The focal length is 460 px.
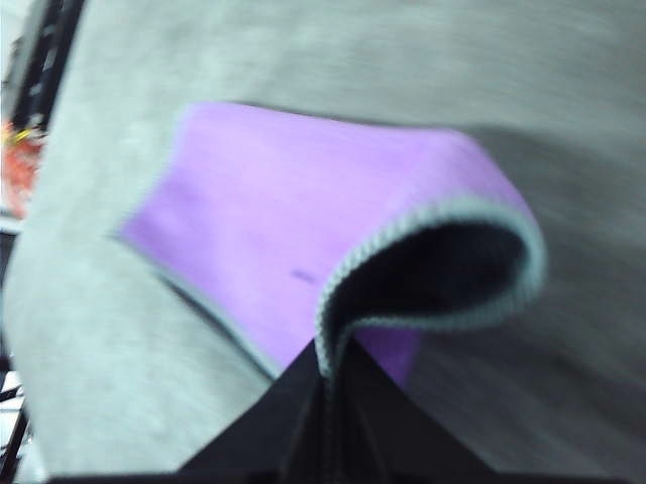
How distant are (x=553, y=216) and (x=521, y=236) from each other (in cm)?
1.7

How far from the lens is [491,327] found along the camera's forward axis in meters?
0.135

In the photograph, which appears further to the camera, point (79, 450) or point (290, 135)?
point (79, 450)

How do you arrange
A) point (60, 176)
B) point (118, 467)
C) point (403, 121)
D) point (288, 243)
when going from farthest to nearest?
point (60, 176), point (118, 467), point (288, 243), point (403, 121)

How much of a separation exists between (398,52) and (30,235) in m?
0.603

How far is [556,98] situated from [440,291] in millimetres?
67

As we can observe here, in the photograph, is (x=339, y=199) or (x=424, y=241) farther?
(x=339, y=199)

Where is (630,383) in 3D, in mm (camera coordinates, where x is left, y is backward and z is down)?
(-71, -109, 34)

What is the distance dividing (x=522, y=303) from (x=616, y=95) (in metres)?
0.062

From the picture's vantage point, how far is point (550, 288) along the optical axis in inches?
4.95

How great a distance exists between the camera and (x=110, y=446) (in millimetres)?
301

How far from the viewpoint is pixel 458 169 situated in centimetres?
14.0

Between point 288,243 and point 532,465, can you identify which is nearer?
point 532,465

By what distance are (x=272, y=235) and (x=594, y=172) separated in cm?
13.1

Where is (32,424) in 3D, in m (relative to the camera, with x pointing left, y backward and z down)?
(0.283, -0.432, 0.173)

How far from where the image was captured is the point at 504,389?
0.129 metres

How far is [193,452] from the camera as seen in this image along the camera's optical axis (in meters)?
0.232

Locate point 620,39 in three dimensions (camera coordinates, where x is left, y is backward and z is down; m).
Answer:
(-0.080, -0.126, -0.056)

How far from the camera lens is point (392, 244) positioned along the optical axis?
11.3 cm

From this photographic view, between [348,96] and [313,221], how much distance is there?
0.197 ft

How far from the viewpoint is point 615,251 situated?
11.7 centimetres

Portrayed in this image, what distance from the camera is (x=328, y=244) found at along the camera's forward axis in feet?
0.601

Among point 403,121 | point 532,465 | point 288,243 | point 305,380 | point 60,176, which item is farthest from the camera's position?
point 60,176
